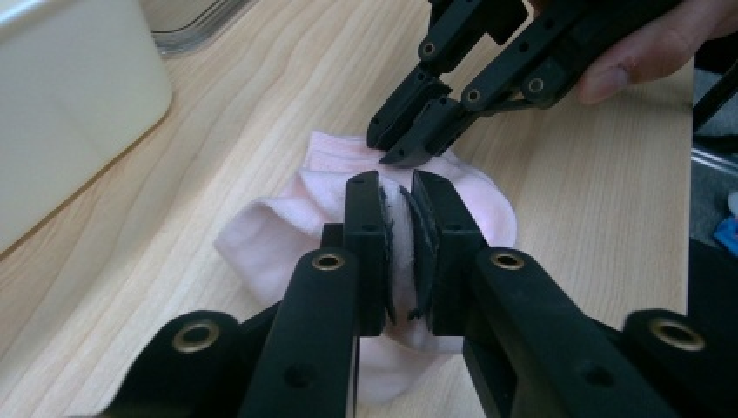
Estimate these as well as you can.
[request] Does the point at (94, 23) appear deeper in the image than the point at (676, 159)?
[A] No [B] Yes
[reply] [A]
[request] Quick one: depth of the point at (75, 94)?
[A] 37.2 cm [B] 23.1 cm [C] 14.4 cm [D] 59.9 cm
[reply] [C]
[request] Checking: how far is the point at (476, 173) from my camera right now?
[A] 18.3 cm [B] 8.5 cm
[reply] [A]
